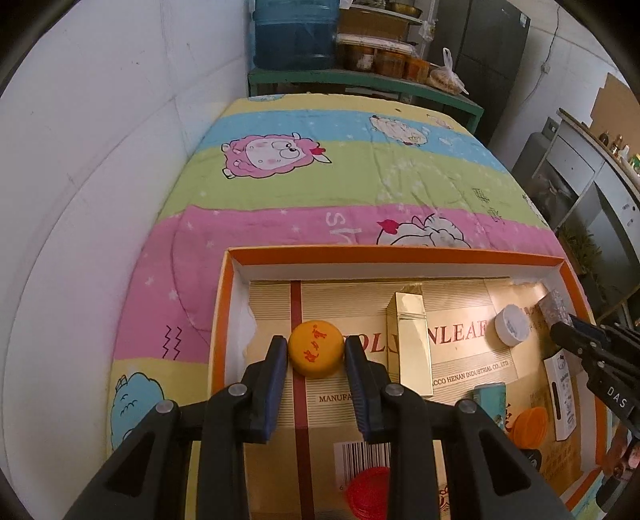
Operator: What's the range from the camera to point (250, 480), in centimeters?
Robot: The depth is 9 centimeters.
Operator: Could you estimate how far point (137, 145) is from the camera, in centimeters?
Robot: Approximately 15 centimeters.
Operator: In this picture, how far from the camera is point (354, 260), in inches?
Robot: It's about 5 inches away.
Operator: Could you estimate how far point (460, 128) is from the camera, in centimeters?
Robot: Roughly 38 centimeters.
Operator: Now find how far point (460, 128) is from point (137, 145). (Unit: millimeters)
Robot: I get 556 millimeters.
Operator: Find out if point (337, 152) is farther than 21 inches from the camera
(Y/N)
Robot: N
